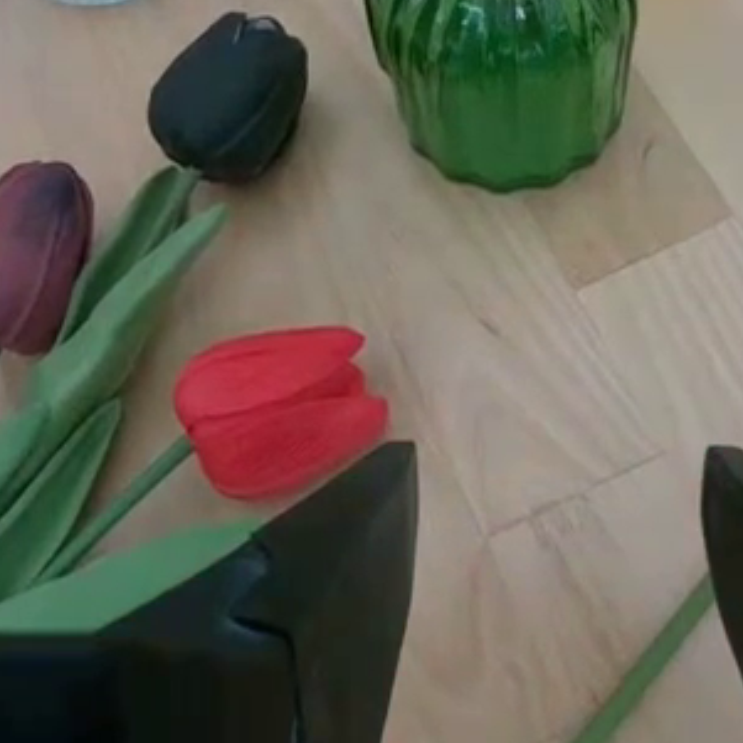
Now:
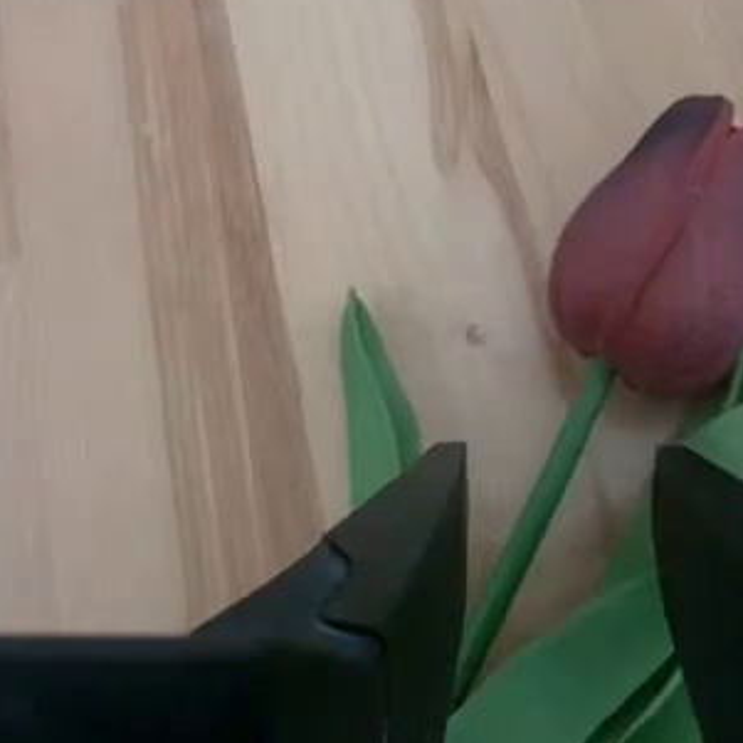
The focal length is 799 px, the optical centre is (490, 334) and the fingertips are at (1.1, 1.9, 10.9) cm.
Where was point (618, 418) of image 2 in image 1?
[5, 371]
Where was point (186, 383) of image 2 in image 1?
out of view
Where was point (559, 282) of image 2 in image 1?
out of view
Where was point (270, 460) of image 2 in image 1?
out of view
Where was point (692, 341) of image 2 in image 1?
out of view
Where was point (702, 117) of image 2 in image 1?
[1, 178]
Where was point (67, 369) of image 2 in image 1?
out of view
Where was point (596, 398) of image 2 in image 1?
out of view
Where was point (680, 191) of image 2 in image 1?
out of view
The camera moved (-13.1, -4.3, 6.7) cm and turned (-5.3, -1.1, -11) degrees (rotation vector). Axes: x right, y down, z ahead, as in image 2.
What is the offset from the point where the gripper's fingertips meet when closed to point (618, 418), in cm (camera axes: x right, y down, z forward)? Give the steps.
Match in image 1: (5, 371)
Lens distortion: small
Without the rotation = (5, 371) rotated by (5.3, 1.1, 11) degrees = (32, 206)
Disparity in x = 32 - 618 = -586 px
Pixels from centre = 32 - 490 = -458 px
Depth = (focal length * move right - pixels from centre * move ahead) / disparity = (799 * (-13.1) - (-458) * 6.7) / (-586) = (-10466.9 - (-3068.6)) / (-586) = -7398.3 / (-586) = 12.6 cm
Right of the camera = (x - centre x) * depth / focal length = (618 - 490) * 12.6 / 799 = 2.0 cm
Down from the camera = (y - centre y) * depth / focal length = (418 - 334) * 12.6 / 799 = 1.3 cm
From the fingertips = (right, down, depth) - fingertips = (2.0, 1.3, 12.6) - (1.1, 1.9, 10.9) = (0.9, -0.6, 1.7) cm
Between the fingers? no
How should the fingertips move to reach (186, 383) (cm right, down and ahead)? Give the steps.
Match in image 1: out of view, so can't triangulate
Depth ≈ 13.8 cm
Right of the camera = (x - centre x) * depth / focal length = (186 - 490) * 13.8 / 799 = -5.3 cm
Down from the camera = (y - centre y) * depth / focal length = (383 - 334) * 13.8 / 799 = 0.8 cm
From the fingertips = (right, down, depth) - fingertips = (-5.3, 0.8, 13.8) - (1.1, 1.9, 10.9) = (-6.4, -1.1, 2.9) cm
Between the fingers? no
